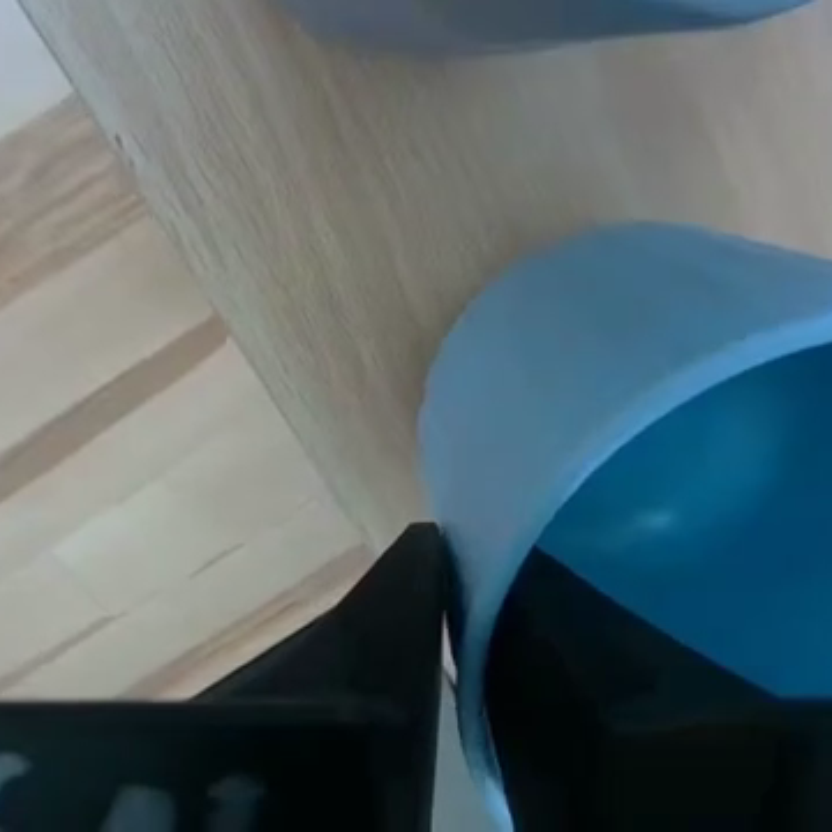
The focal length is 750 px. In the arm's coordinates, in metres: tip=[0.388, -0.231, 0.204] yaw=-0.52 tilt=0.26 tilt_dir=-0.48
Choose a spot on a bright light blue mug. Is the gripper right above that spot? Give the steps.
Bright light blue mug: pixel (786, 435)
Going straight down, the gripper lands at: (350, 411)
Offset right in the image ≈ 0.078 m
Offset up in the image ≈ 0.003 m
Image right, in the arm's axes = (cos(yaw), sin(yaw)) = (cos(-0.52), sin(-0.52)) = (0.868, -0.497)
Image up, in the arm's axes = (-sin(yaw), cos(yaw)) = (0.497, 0.868)
Move = offset right × image right + offset up × image up = 0.078 × (0.868, -0.497) + 0.003 × (0.497, 0.868) = (0.069, -0.036) m
Target = tip + move = (0.388, -0.231) + (0.069, -0.036) = (0.457, -0.267) m
Distance to move = √(0.069² + (-0.036)²) = 0.078 m
Lined up (within 0.02 m)? 0.078 ≥ 0.02, so no
